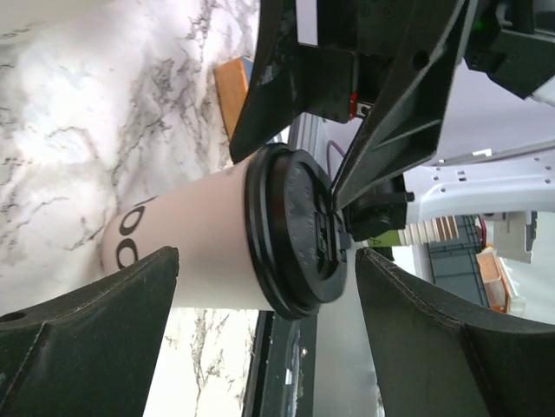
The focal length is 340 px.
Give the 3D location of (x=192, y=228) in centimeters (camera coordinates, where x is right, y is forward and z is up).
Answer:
(-4.0, 15.8, -0.7)

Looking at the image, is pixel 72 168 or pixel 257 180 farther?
pixel 72 168

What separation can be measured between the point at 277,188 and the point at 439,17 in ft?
0.351

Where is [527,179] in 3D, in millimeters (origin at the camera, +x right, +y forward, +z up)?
(283, 383, 38)

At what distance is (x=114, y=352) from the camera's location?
9.3cm

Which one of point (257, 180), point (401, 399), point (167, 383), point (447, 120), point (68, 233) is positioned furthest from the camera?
point (447, 120)

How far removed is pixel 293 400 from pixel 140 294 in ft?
1.056

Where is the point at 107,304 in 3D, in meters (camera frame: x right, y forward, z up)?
(-0.045, 0.089, -0.024)

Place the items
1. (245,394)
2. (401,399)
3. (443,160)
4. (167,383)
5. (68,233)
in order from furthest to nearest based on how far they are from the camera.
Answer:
(443,160)
(245,394)
(167,383)
(68,233)
(401,399)

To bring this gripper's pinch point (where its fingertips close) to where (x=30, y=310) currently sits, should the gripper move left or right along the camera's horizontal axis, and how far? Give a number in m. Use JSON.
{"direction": "left", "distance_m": 0.053}

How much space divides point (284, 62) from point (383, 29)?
65 mm

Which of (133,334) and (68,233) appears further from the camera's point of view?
(68,233)

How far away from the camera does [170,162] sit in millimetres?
260

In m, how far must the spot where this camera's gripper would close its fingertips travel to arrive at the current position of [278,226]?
0.018

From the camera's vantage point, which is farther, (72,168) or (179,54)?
(179,54)

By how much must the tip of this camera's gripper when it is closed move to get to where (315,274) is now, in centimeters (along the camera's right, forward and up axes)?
(2.2, 0.4, -0.9)

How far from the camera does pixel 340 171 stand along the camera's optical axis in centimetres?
17.6

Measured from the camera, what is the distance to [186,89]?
29.7 centimetres

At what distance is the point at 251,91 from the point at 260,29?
0.131 feet

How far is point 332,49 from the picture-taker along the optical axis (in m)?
0.219

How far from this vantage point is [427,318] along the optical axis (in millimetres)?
78

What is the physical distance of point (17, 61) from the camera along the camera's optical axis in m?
0.168

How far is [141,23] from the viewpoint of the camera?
25.8cm

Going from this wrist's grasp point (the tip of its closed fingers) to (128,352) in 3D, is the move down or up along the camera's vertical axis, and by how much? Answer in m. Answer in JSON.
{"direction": "down", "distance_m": 0.023}

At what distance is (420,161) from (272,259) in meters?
0.115

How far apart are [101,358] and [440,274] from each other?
2.589m

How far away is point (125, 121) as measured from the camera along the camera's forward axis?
225 millimetres
